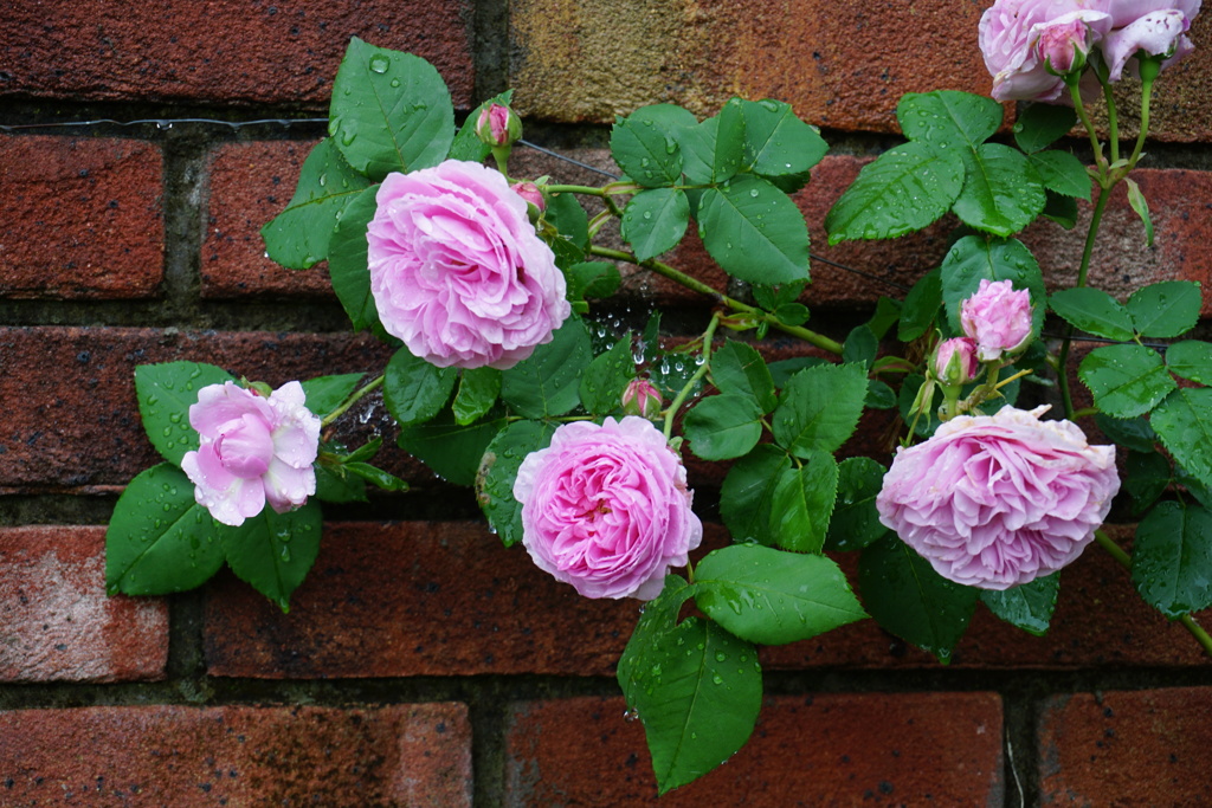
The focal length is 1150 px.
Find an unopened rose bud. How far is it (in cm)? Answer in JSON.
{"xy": [998, 318], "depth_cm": 42.1}
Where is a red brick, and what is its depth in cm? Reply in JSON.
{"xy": [417, 613], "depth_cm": 54.2}
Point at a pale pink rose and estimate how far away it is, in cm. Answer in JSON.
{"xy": [999, 496], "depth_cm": 40.3}
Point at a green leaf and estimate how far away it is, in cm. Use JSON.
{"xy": [694, 698], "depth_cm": 42.7}
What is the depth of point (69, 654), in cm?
52.9
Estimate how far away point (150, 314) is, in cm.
54.0
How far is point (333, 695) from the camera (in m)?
0.542
